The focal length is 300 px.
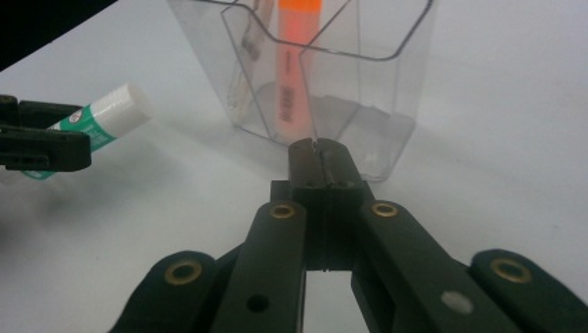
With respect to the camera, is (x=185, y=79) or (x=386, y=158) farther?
(x=185, y=79)

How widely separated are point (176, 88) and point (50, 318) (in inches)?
7.78

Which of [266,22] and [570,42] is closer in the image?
[266,22]

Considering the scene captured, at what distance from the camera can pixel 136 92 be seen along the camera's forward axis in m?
0.19

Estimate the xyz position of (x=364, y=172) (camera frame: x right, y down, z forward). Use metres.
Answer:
(0.043, 0.004, 0.185)

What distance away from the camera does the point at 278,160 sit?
208 mm

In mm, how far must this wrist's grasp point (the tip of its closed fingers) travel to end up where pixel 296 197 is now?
30

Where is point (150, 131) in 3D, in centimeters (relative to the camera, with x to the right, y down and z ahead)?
(-12.0, -3.0, 25.2)

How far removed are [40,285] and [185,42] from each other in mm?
261

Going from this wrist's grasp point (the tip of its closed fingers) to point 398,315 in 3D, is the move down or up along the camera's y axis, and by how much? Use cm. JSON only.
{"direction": "down", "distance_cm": 2.1}

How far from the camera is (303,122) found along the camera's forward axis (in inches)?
6.98

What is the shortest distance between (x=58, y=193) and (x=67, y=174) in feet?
0.06

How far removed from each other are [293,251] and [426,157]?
152 millimetres

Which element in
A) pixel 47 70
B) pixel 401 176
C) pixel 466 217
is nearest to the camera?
pixel 466 217

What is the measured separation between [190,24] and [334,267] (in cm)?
14.7

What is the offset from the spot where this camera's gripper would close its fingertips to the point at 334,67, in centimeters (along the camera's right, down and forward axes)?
(0.9, -4.9, 1.7)

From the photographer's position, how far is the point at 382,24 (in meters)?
0.17

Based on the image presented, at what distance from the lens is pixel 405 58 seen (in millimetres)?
122

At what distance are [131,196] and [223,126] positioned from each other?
84 millimetres

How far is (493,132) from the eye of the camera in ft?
0.62

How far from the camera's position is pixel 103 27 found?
0.40m

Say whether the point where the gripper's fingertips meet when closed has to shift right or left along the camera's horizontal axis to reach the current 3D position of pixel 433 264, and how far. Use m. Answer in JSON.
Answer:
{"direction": "right", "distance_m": 0.017}

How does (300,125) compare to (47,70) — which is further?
(47,70)

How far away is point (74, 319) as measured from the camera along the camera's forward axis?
16.6 cm

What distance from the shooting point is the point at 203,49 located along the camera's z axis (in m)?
0.17

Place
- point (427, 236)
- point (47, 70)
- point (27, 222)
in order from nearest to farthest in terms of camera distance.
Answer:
point (427, 236) < point (27, 222) < point (47, 70)

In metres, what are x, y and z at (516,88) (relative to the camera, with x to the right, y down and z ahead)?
(0.154, -0.054, 0.206)
